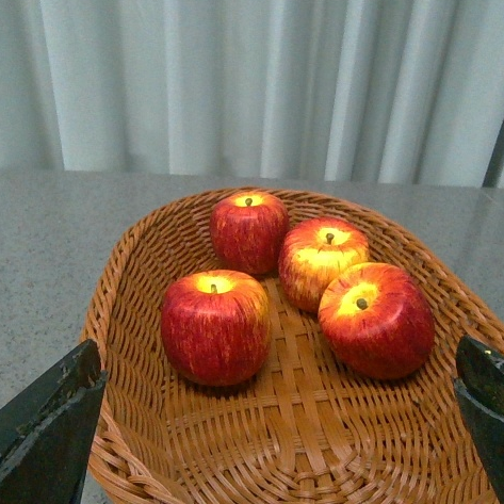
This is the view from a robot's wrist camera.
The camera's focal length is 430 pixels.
What distance is the woven wicker basket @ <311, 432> from the robot's fingertips? Use mm.
Answer:
169
For alignment with the red-yellow apple @ <323, 245>, would you move the gripper left or right?
Answer:
right
Suppose you drive the end effector forward by 400 mm. Would you still come up short of the red-yellow apple @ <323, 245>? Answer yes or no.
Answer:
No
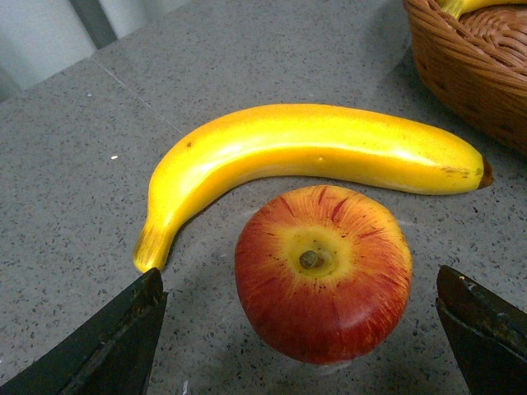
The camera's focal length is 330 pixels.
What distance is the apple from the robot's fingertips? Use mm.
Answer:
18
For alignment with the woven wicker basket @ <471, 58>, would you move the gripper left or right?
Answer:
right
Suppose you drive the end effector forward by 200 mm. Would you still come up short of the woven wicker basket? Answer yes or no.
Answer:
No
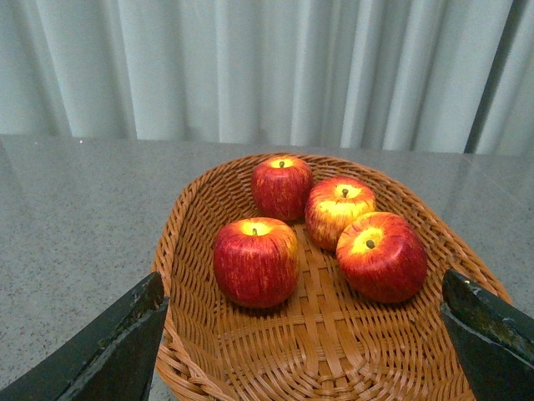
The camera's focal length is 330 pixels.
What distance is the red-yellow apple @ <338, 200> from the robot's fingertips? Use mm.
Answer:
219
For alignment with the woven wicker basket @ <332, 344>, would you move the gripper left or right?
Answer:
right
Suppose you drive the end effector forward by 60 mm. Would you still come up short of the woven wicker basket? Answer yes or no.
Answer:
Yes
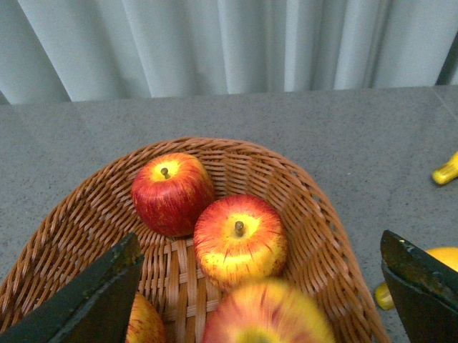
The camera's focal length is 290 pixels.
What distance is the basket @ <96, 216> from the robot's fingertips? Use mm.
Answer:
212
